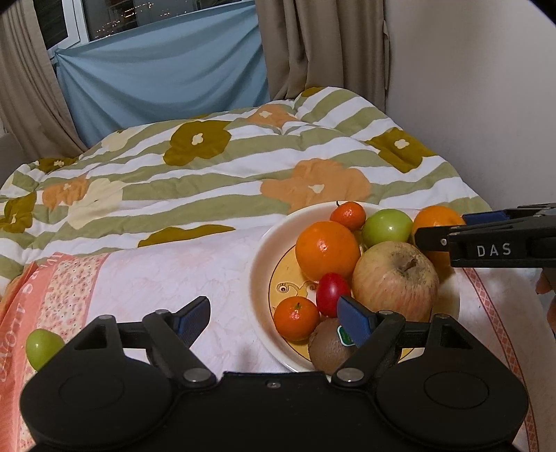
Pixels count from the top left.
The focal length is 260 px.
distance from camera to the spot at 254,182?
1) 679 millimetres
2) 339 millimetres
1) 679 millimetres
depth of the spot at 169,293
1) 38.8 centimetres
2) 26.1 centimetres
2) 26.1 centimetres
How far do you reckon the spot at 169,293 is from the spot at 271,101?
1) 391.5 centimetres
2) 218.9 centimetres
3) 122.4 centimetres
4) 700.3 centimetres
3) 122.4 centimetres
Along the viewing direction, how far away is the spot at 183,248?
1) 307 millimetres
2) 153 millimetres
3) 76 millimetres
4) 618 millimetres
1) 307 millimetres
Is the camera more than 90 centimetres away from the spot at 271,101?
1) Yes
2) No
1) Yes
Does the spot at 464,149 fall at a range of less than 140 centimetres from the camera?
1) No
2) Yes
2) Yes
